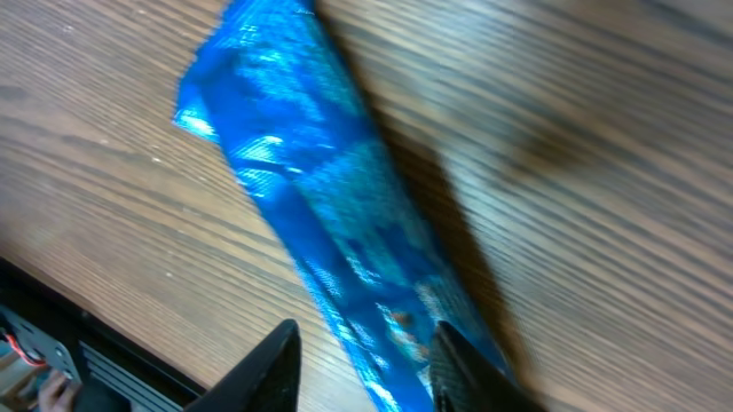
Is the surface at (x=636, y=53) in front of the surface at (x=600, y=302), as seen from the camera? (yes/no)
yes
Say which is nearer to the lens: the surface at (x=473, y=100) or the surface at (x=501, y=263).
the surface at (x=473, y=100)
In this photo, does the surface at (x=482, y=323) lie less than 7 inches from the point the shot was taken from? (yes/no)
yes
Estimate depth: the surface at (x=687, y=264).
4.0 inches
